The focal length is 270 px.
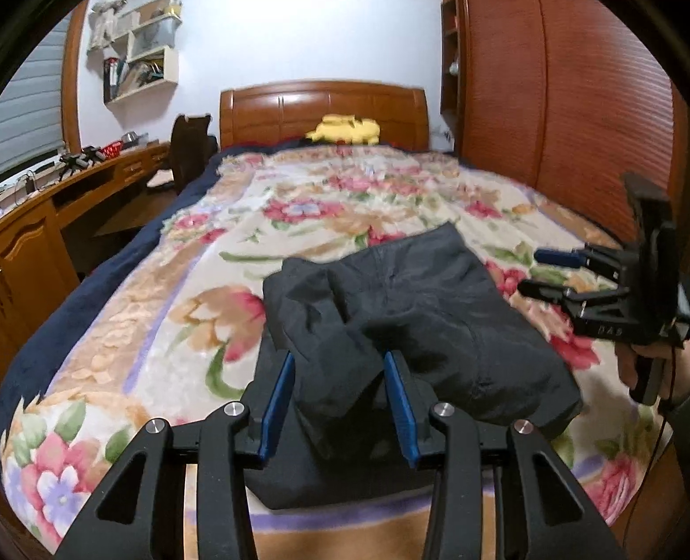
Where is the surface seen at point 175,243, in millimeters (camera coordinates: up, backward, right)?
(84, -521, -374)

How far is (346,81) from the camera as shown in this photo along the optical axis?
1.482 meters

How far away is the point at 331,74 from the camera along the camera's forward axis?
1.468 meters

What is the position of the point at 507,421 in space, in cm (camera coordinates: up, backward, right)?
(-8.4, -12.9, 10.0)

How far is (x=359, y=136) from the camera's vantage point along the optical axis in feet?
4.803

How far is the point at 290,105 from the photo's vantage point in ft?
4.850

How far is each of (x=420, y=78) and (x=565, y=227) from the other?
5.291 ft

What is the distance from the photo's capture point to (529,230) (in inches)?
23.45

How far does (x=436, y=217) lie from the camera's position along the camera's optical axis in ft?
2.103

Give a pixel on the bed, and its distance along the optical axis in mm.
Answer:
(138, 348), 269 mm

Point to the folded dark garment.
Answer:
(408, 322)

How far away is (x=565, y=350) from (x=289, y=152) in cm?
147.2

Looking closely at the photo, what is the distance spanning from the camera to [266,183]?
3.061 feet

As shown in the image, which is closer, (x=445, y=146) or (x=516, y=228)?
(x=516, y=228)

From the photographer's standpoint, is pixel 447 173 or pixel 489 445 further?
pixel 447 173

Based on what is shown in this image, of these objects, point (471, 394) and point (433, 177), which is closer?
point (471, 394)

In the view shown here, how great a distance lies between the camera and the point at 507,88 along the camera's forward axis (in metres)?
0.956

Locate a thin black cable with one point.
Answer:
(662,427)

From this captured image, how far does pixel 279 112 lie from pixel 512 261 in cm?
163.0

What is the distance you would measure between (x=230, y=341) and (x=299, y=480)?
194mm
